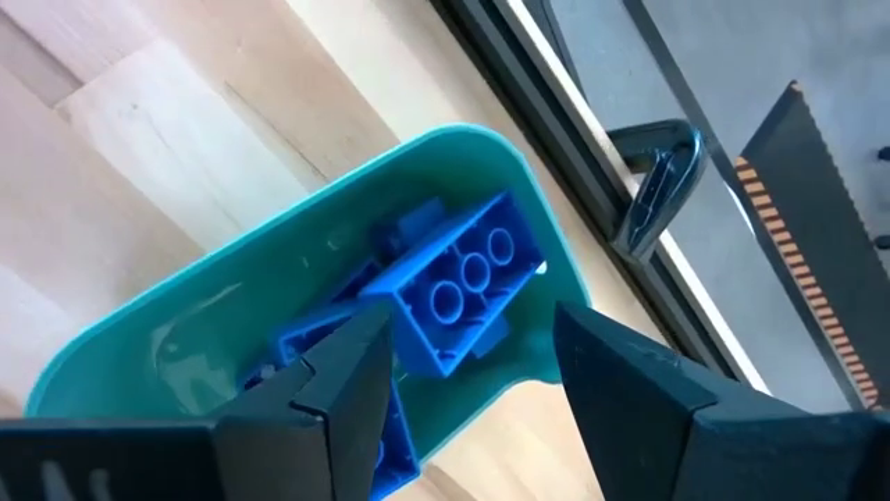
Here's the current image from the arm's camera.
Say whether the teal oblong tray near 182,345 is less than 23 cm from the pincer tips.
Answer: Yep
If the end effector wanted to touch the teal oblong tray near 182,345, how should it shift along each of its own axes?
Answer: Left by 10.6 cm, down by 3.6 cm, forward by 4.5 cm
